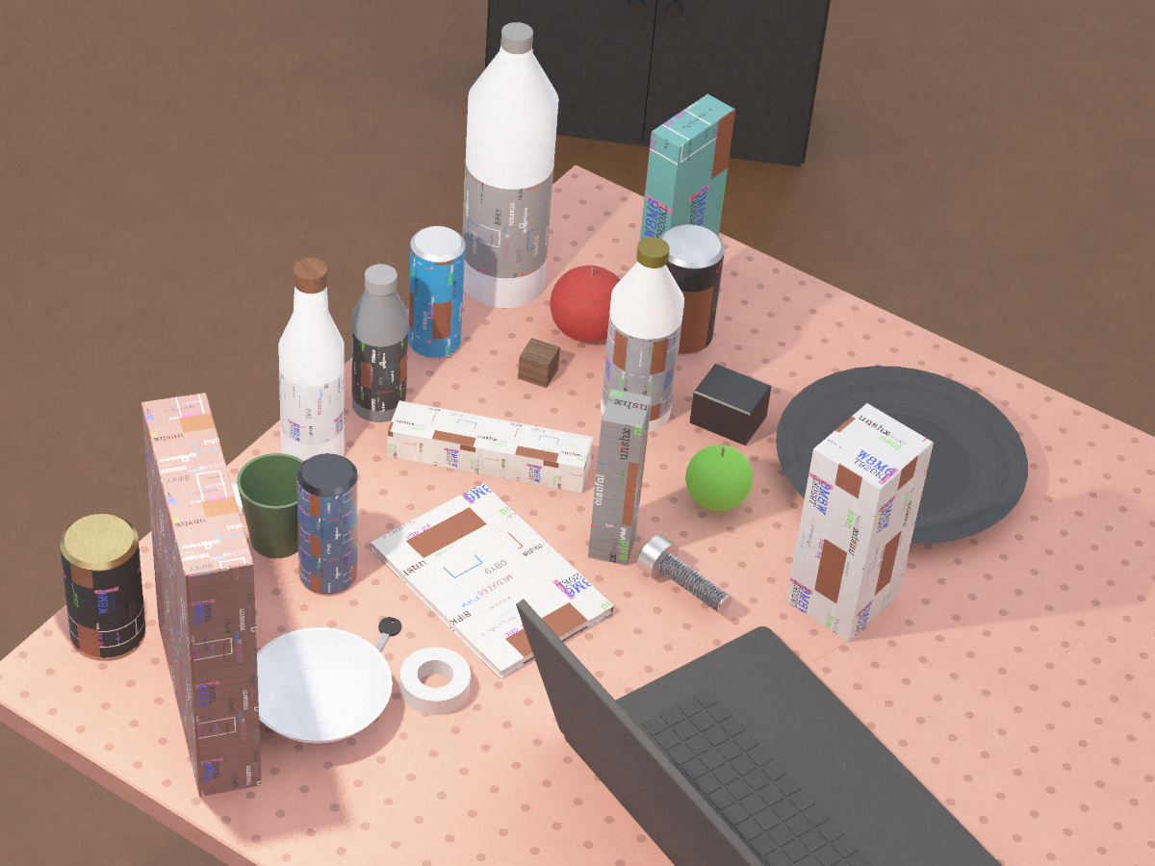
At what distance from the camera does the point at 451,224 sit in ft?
13.074

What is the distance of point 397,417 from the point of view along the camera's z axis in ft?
7.866

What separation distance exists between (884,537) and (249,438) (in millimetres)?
1586

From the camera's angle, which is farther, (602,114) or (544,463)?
(602,114)

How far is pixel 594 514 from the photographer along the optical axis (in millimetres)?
2290

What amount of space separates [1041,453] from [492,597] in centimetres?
58.3

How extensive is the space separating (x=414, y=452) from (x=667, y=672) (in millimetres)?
345

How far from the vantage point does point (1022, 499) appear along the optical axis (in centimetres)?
242.3

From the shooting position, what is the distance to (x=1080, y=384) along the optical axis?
3809mm

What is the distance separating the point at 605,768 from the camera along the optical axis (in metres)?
2.094

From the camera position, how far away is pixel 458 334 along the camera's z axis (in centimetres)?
250.5

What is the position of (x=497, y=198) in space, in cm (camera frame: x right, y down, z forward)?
(-7.9, -23.1, 247.8)

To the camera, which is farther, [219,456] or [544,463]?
[544,463]

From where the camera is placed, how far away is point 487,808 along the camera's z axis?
211.5cm

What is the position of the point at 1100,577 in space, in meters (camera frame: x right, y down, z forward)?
(0.490, 0.136, 2.355)

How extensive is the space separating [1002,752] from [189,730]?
0.702m

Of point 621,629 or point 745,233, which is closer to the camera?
point 621,629
